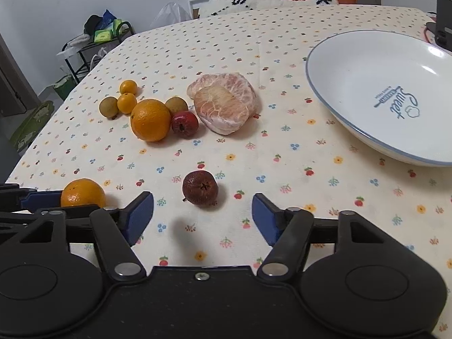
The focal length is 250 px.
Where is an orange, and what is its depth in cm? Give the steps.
Location: (150, 115)
Endpoints: (150, 99), (150, 141)
Apparent size = 141 − 99 = 42 px
Actual size ≈ 4.1 cm
Distance from the camera = focal length × actual size ÷ apparent size = 250 × 4.1 ÷ 42 = 24.4 cm
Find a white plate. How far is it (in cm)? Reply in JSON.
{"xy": [392, 88], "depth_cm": 20.8}
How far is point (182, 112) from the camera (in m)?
0.238
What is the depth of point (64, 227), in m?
0.074
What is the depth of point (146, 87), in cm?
34.3
